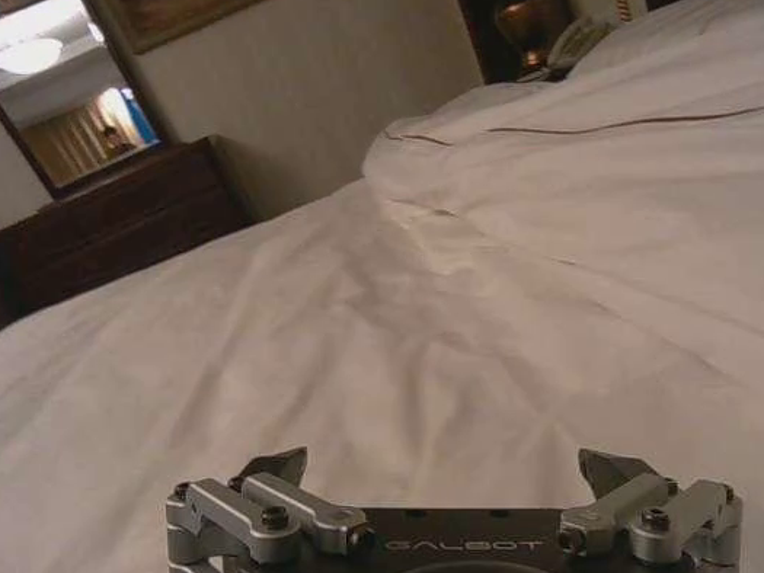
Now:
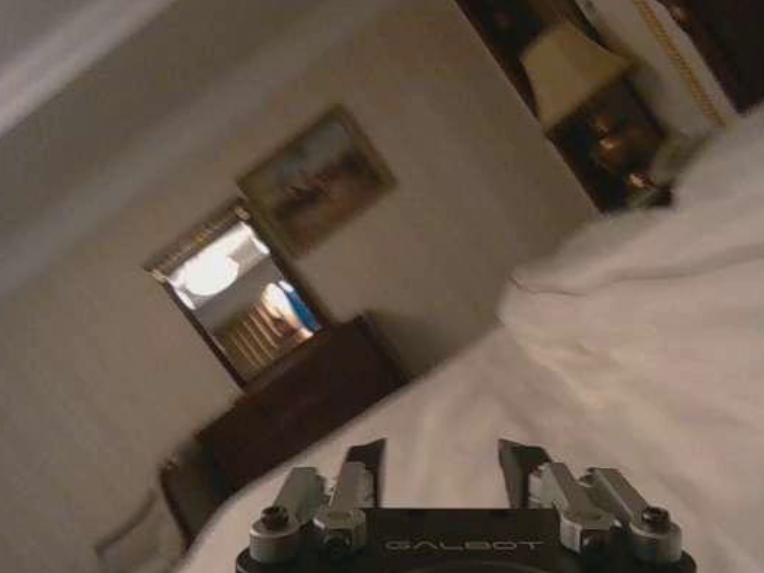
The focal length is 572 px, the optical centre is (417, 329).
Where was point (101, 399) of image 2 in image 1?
out of view
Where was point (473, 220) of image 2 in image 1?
[354, 59]
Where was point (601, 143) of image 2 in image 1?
[507, 3]
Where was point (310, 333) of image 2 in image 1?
[145, 146]
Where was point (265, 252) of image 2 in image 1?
[99, 38]
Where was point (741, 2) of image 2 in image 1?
out of view
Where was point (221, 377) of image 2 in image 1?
[28, 178]
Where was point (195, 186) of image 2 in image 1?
out of view
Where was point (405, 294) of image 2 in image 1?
[264, 126]
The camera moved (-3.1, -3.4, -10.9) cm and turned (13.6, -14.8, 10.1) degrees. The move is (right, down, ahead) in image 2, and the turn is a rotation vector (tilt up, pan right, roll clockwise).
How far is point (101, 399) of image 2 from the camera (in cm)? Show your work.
Match in image 1: out of view, so can't triangulate
Depth by eye ≈ 352.4 cm
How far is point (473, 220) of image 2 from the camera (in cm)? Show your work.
Match in image 1: (354, 59)
Lens distortion: small
Corrected for the turn = (354, 59) rotated by (-13.6, 14.8, -10.1) degrees = (470, 213)
Parallax in y = 213 − 220 = -7 px, too small to triangulate
Depth by eye ≈ 348.1 cm
